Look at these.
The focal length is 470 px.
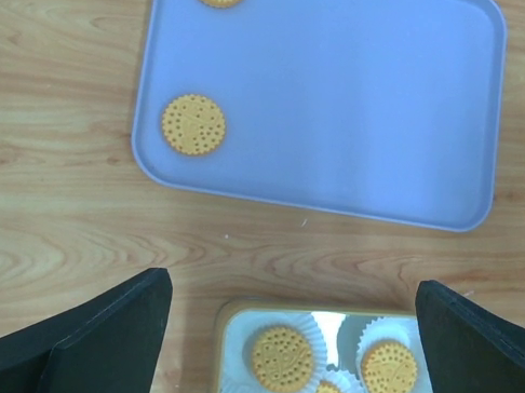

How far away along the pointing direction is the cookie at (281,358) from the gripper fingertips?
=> 6.6 centimeters
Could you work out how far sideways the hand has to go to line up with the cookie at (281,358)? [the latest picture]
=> 1.0 centimeters left
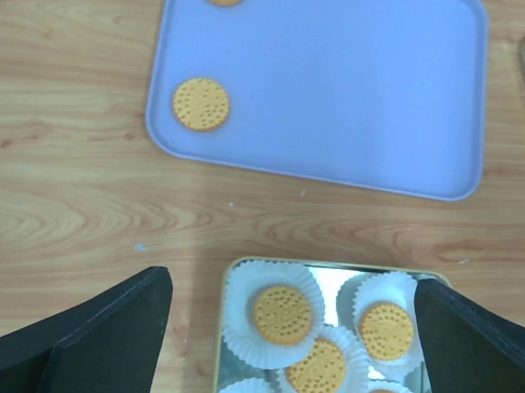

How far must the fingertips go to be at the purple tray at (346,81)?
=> 33.1 centimeters
